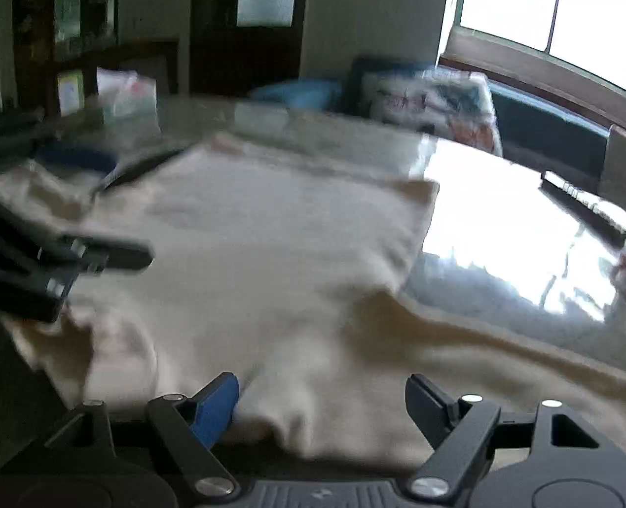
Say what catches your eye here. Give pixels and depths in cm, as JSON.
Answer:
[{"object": "dark remote", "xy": [582, 203], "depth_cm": 41.1}]

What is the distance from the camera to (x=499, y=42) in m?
1.903

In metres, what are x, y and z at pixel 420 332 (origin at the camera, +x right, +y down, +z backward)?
(0.062, 0.045, -0.203)

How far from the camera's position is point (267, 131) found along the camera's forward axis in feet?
1.695

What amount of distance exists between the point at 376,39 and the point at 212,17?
125.6 centimetres

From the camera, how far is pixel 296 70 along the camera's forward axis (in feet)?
6.613

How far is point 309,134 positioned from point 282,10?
2279 mm

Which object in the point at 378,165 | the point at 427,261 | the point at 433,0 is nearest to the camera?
the point at 427,261

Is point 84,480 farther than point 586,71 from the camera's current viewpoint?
No

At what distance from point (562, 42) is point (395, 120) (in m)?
1.683

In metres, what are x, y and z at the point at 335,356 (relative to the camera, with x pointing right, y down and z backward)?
(0.012, 0.054, -0.187)

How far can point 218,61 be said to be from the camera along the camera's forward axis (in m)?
2.391

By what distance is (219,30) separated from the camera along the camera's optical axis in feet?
7.421

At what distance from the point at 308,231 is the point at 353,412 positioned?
0.512 ft

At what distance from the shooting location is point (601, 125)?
5.251ft

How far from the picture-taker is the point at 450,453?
0.063 meters

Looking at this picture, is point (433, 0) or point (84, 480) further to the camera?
point (433, 0)

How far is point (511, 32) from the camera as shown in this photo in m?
1.915
